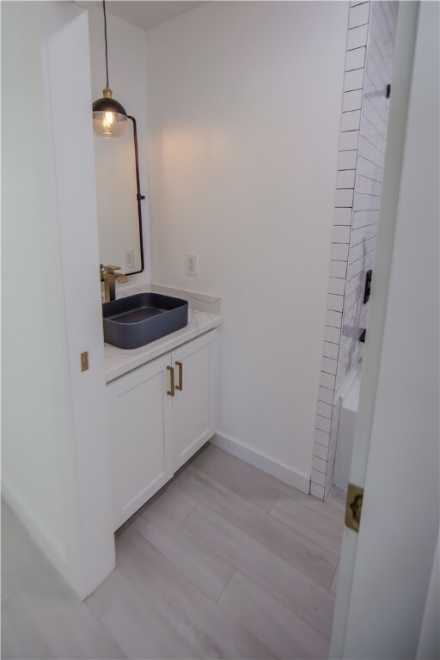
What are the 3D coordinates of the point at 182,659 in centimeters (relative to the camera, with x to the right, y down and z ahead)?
(-13, 111, 125)

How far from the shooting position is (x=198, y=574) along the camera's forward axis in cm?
154

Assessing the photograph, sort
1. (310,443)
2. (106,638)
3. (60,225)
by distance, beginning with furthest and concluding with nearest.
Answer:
1. (310,443)
2. (106,638)
3. (60,225)

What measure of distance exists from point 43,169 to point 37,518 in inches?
57.5

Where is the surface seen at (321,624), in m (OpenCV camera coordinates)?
(0.38, 1.09, 1.37)

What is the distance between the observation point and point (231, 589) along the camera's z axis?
58.4 inches

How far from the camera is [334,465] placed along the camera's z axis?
1979mm

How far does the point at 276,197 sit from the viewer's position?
5.64ft

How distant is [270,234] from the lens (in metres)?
1.78

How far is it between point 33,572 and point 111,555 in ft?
1.09

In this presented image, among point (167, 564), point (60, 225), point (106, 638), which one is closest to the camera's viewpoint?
point (60, 225)

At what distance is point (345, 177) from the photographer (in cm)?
151

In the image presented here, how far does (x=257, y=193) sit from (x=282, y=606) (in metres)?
1.76

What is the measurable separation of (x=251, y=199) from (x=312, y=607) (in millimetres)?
1759

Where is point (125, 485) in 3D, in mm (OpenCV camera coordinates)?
(-416, 684, 1617)

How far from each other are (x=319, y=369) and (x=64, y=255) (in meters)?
1.24

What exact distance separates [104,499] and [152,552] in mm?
409

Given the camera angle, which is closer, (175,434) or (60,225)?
(60,225)

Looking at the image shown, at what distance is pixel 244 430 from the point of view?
2.17 m

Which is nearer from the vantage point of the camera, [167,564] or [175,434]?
[167,564]

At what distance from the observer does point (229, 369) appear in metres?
2.15

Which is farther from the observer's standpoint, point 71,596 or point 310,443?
point 310,443

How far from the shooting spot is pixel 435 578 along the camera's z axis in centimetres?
48
